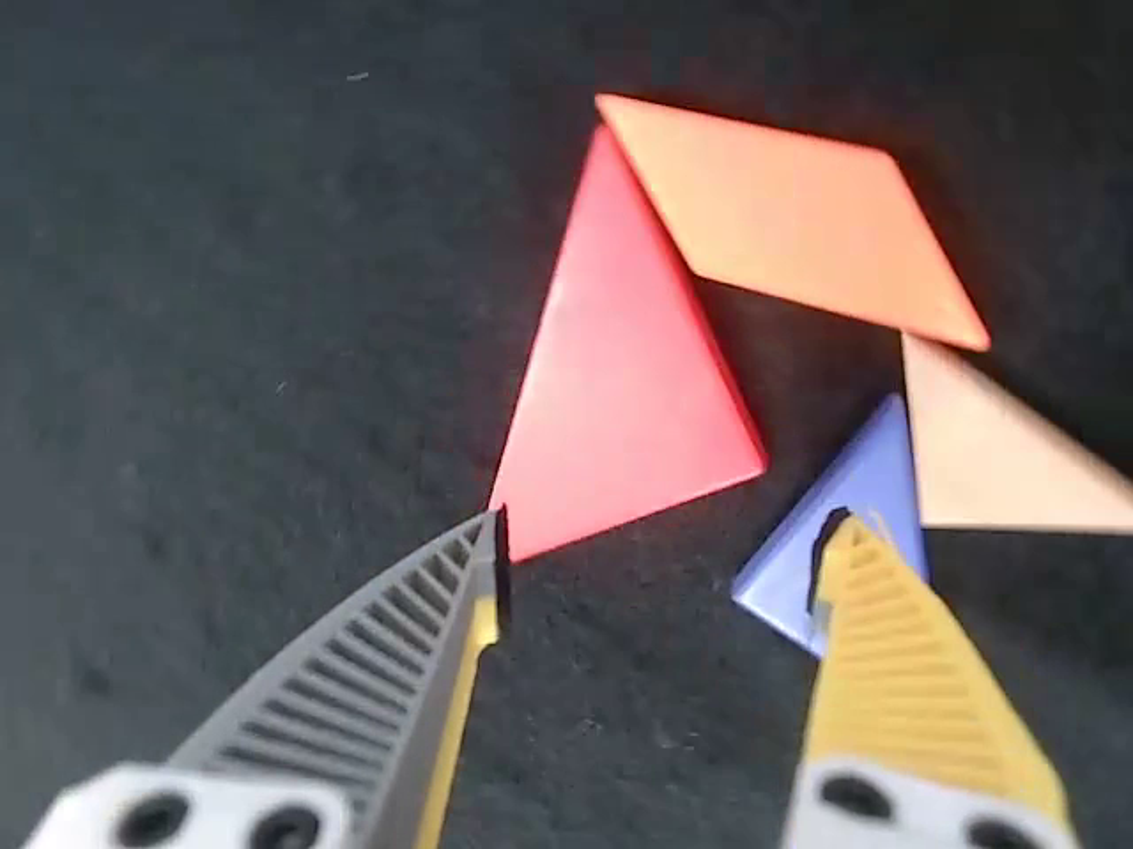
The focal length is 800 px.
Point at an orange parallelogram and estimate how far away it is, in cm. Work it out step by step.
Position in the image: (788, 213)
Edges: (773, 295), (816, 136)
Span in the image = √((816 − 773)² + (295 − 136)²) = 165 px
True span ≈ 2.6 cm
Distance from the camera = focal length × true span ÷ span in the image = 800 × 2.6 ÷ 165 = 12.6 cm
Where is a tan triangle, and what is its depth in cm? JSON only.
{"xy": [1001, 460], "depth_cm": 13.2}
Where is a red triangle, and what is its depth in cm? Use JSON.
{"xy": [620, 379], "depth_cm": 15.5}
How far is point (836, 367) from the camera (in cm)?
14.1
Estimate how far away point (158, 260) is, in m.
0.194
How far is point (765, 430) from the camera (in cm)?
14.9
